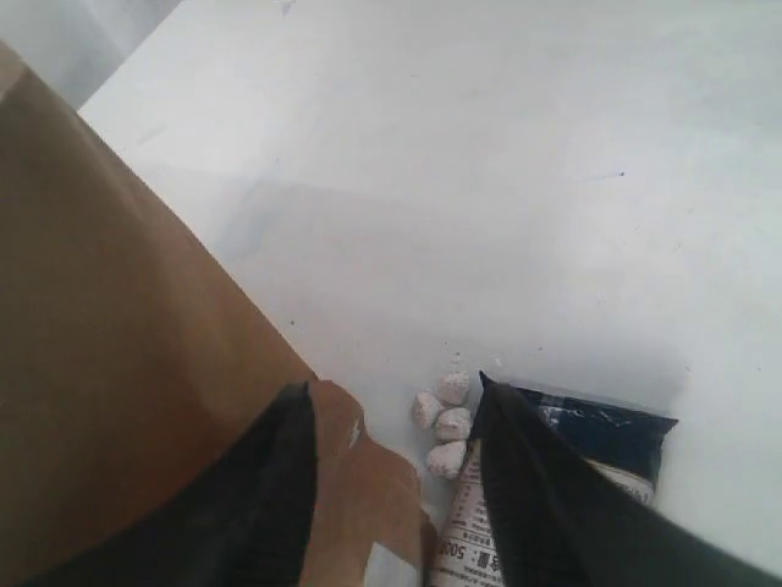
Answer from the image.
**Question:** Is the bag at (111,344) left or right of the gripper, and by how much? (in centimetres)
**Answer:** left by 6.7 centimetres

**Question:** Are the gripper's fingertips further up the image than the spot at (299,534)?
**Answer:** yes

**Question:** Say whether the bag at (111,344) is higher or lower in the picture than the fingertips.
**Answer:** higher

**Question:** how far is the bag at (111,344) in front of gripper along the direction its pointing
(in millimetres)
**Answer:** 26 millimetres

